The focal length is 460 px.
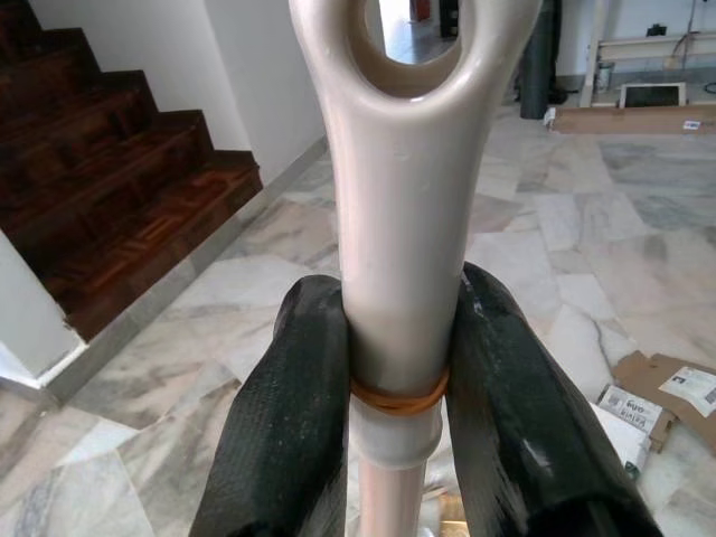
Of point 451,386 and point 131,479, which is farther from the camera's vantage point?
point 131,479

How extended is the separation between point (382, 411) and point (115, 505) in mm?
1105

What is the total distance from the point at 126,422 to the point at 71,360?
0.246 meters

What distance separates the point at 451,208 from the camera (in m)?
0.066

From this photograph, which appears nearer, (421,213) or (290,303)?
(421,213)

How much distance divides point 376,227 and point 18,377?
56.30 inches

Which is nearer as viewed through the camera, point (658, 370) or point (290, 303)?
point (290, 303)

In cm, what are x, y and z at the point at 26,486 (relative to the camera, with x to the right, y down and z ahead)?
(-74.6, 48.6, 102.6)

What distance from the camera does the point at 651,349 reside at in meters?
1.019

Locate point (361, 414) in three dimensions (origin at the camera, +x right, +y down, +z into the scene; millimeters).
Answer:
(0, 29, 92)

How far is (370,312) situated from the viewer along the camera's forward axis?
7.5 cm

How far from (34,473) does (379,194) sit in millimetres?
1325

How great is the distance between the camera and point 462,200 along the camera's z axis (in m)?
0.068

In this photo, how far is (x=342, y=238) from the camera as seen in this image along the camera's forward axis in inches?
3.03

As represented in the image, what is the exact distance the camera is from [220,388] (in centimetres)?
114.3

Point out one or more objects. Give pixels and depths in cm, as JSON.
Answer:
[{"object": "beige broom handle", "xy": [396, 225], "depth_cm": 6.6}]

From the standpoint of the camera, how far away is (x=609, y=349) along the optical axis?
1038mm

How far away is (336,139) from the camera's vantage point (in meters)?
0.066
